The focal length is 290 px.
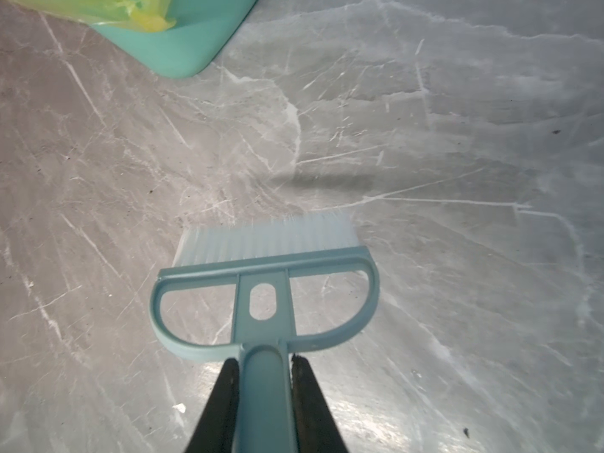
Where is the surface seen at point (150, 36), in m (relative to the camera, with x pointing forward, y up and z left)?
(0.206, 0.141, 0.121)

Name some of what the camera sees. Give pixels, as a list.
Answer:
- brush (265, 262)

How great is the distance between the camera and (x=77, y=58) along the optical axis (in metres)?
0.328

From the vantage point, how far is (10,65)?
37.0 cm

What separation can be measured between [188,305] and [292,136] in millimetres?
170

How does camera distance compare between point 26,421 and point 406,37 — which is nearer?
point 406,37

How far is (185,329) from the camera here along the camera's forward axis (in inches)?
10.05

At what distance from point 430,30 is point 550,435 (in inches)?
9.94

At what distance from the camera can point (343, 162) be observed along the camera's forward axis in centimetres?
22.9

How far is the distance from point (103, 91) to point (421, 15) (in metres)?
0.341

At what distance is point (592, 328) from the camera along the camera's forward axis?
18.8 cm

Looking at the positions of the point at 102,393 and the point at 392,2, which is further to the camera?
the point at 102,393

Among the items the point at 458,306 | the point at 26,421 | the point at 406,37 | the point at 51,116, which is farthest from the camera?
the point at 51,116

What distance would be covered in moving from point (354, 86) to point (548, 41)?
12.1 centimetres

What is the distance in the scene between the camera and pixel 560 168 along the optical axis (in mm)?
196

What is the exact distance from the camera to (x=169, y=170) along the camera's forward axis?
0.274 meters

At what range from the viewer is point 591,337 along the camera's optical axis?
188 millimetres

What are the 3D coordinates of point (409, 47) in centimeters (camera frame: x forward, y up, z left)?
(22.3, 12.8, -8.0)
